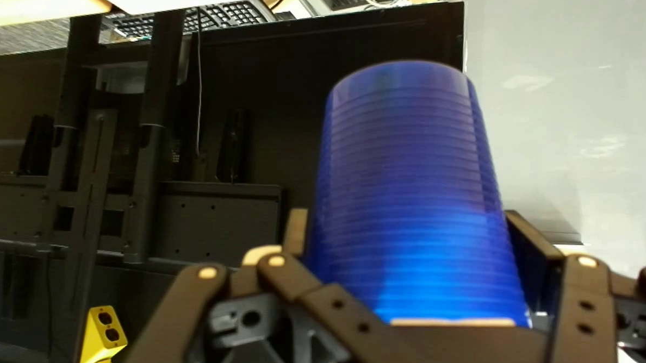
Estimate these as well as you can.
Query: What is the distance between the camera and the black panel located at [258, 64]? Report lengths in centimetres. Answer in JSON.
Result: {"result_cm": 82.8}
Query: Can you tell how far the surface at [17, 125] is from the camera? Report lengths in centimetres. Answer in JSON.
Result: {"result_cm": 107.1}
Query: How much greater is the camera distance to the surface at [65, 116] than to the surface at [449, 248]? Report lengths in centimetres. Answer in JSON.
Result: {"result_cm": 80.7}
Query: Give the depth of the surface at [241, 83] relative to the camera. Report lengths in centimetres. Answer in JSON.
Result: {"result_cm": 83.4}
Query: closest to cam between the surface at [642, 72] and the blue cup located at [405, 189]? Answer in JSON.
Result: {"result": "blue cup located at [405, 189]"}
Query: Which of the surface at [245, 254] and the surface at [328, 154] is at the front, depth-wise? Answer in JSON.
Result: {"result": "surface at [328, 154]"}
